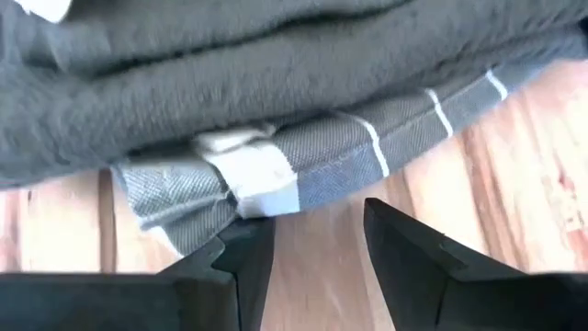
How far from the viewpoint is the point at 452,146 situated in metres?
0.123

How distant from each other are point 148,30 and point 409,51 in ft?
0.253

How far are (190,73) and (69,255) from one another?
0.079 meters

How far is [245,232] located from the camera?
7.6cm

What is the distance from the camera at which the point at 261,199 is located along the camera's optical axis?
8.6 cm

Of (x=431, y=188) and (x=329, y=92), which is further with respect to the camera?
(x=431, y=188)

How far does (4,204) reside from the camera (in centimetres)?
10.4

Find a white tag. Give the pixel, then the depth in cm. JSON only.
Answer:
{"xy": [262, 184], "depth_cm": 8.5}

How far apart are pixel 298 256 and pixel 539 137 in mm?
115

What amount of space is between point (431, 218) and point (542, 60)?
0.251 feet

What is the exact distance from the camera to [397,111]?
3.93 inches

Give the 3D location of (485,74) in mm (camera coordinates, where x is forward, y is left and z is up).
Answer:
(111, -72, 35)

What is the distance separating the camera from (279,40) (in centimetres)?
8.6

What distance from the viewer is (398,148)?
99mm

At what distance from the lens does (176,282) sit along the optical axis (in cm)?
3.5

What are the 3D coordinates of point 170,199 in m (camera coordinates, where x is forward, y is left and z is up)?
(0.082, 0.034, -0.009)
